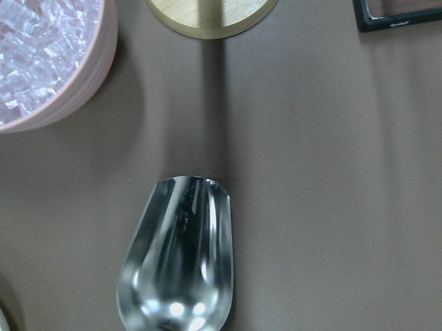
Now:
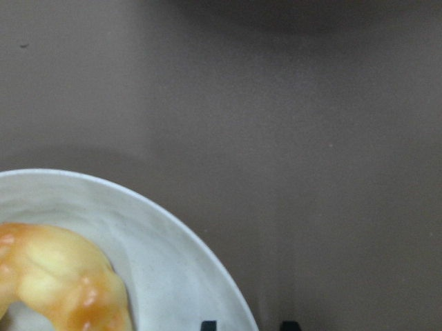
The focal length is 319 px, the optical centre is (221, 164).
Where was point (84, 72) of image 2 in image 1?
out of view
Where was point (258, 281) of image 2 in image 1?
[21, 304]
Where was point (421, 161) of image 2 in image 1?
[91, 245]
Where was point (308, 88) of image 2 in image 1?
[43, 211]
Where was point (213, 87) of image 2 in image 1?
[1, 210]
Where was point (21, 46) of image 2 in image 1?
out of view
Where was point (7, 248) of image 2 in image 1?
out of view
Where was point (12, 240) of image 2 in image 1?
out of view
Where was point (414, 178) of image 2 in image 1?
[88, 253]
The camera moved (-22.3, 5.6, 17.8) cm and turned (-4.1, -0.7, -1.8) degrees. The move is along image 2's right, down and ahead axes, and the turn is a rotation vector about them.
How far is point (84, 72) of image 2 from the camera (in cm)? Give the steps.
Match in image 1: out of view, so can't triangulate
Depth by eye ≈ 16.8 cm
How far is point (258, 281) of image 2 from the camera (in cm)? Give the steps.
Match in image 1: (21, 304)
Lens distortion: small
With the camera's turn undone = (21, 304) rotated by (4.1, 0.7, 1.8) degrees = (28, 271)
Parallax in x = 28 - 258 = -230 px
Pixels from centre = 28 - 221 = -193 px
Depth = (focal length * move right - pixels from centre * move ahead) / parallax = (319 * (-22.3) - (-193) * 17.8) / (-230) = (-7113.7 - (-3435.4)) / (-230) = -3678.3 / (-230) = 16.0 cm
